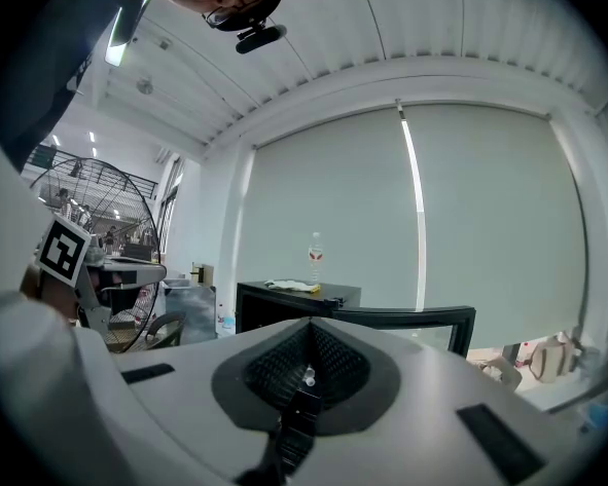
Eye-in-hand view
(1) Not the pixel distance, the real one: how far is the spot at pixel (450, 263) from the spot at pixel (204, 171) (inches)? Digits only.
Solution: 131.8
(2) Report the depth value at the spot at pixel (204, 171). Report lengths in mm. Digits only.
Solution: 2291
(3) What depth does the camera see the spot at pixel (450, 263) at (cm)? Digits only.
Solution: 74.5
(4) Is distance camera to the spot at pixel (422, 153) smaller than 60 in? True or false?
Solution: True.
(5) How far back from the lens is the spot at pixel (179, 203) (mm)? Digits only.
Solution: 2724
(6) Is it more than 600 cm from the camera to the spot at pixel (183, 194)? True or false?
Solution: False.
